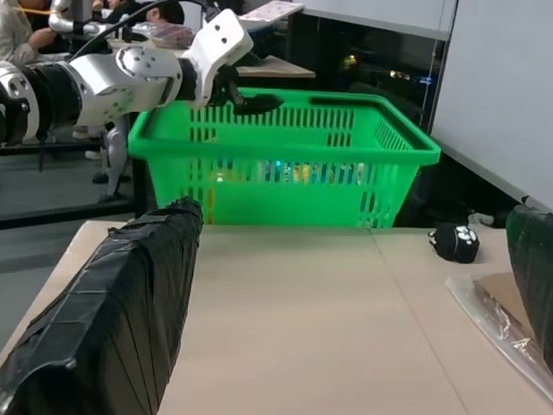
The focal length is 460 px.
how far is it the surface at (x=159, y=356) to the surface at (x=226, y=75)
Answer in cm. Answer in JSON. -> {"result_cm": 47.7}
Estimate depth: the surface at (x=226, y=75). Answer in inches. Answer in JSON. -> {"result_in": 20.4}
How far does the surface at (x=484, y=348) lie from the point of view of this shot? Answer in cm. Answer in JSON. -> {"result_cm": 43.3}
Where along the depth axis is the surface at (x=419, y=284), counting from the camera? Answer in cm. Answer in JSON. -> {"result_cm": 53.0}
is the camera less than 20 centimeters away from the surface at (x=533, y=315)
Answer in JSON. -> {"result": true}
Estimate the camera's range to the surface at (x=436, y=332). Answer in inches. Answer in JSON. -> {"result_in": 17.9}
